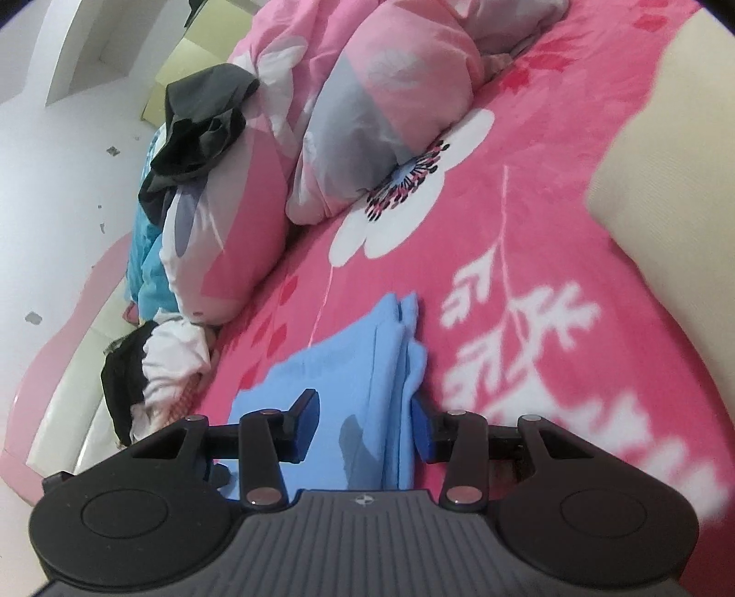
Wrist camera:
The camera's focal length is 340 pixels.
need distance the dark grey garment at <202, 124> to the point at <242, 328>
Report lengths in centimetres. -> about 35.1 cm
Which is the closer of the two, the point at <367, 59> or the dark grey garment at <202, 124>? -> the point at <367, 59>
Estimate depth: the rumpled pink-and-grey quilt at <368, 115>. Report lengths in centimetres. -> about 30.9 cm
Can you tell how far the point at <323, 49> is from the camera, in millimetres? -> about 394 mm
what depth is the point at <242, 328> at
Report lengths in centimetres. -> about 59.1 cm
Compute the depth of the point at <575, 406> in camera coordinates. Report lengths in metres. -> about 0.096 m
